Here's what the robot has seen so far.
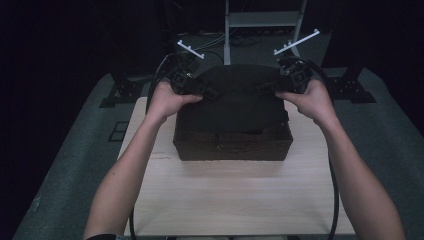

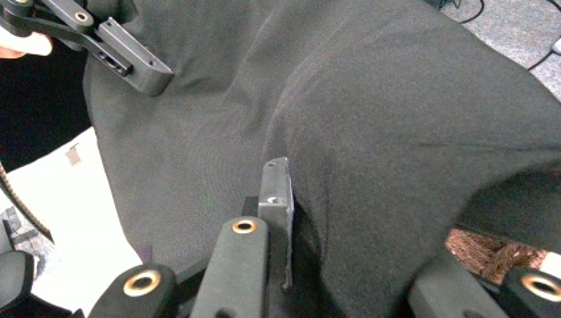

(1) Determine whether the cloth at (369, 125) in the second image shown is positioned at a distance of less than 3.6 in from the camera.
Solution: Yes.
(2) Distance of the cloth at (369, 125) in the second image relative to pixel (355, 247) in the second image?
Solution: Roughly 1 in.
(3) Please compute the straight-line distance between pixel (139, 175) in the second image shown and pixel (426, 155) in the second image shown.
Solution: Estimated: 6 in.
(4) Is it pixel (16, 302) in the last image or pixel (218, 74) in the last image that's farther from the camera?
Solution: Pixel (16, 302) in the last image.
